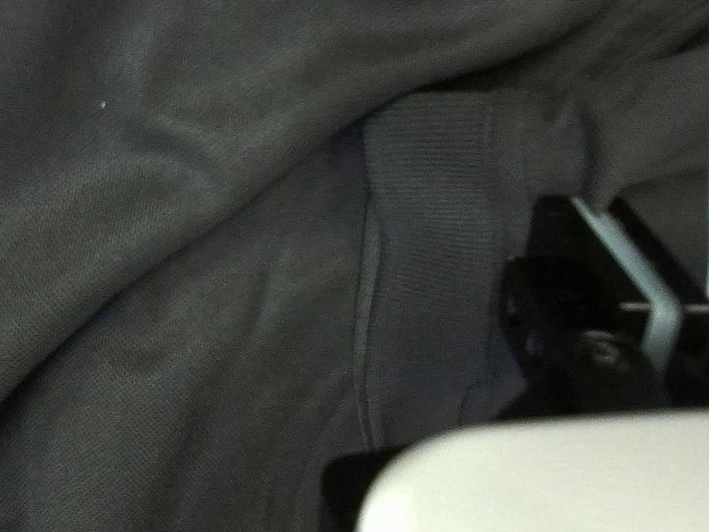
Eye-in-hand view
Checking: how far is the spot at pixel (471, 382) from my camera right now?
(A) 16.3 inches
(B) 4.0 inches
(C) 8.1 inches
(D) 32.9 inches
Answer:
C
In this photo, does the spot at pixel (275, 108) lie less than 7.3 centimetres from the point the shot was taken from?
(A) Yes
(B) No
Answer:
B
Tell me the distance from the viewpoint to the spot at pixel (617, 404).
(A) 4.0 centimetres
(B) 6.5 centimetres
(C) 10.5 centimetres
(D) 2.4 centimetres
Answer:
C
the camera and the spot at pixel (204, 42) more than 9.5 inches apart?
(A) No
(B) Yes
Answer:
A
